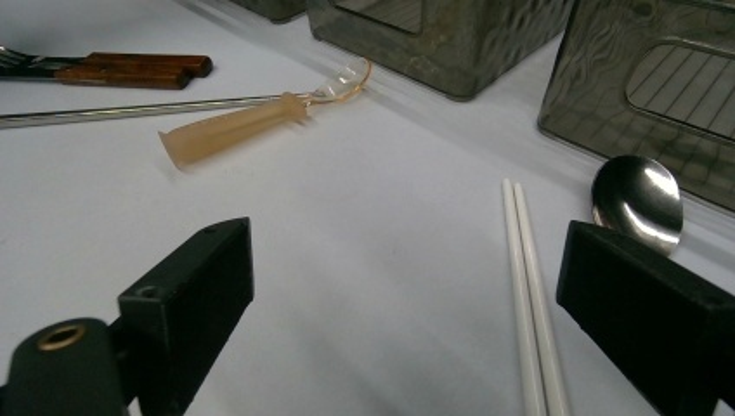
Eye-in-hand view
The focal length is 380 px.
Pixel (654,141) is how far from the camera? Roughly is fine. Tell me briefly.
Approximately 17 cm.
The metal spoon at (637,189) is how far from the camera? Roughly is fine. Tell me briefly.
Approximately 16 cm.
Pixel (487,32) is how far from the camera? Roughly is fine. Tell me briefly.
Approximately 20 cm.
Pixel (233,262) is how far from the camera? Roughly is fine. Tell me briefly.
Approximately 8 cm.
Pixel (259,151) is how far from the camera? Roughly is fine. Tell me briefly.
Approximately 21 cm.
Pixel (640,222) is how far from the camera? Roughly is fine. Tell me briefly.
Approximately 15 cm.
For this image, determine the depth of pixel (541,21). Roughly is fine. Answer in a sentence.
I'd estimate 24 cm.
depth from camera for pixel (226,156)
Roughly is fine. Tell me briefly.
21 cm from the camera.
